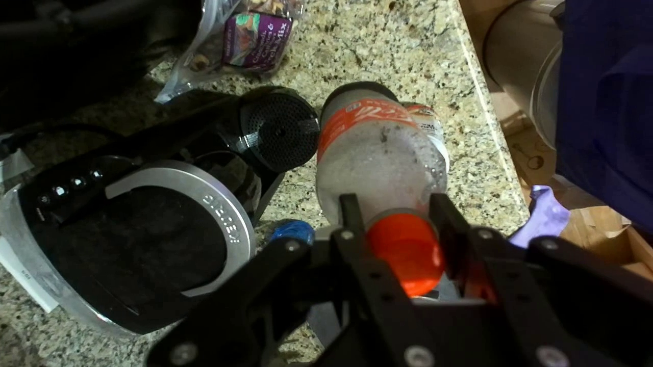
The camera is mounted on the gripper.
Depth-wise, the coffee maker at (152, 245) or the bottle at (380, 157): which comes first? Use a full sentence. The coffee maker at (152, 245) and the bottle at (380, 157) differ in depth, and the closer of them is the bottle.
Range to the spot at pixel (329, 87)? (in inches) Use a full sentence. The depth of the spot at pixel (329, 87) is 21.8 inches.
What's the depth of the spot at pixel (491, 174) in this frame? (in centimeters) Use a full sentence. The distance from the camera to the spot at pixel (491, 174) is 56.5 centimeters.
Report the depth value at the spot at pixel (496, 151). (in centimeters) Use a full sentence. The spot at pixel (496, 151) sits 54.8 centimeters from the camera.
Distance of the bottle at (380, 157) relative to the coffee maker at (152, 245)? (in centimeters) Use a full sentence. Taking depth into account, the coffee maker at (152, 245) and the bottle at (380, 157) are 24.4 centimeters apart.
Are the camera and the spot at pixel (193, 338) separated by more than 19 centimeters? no
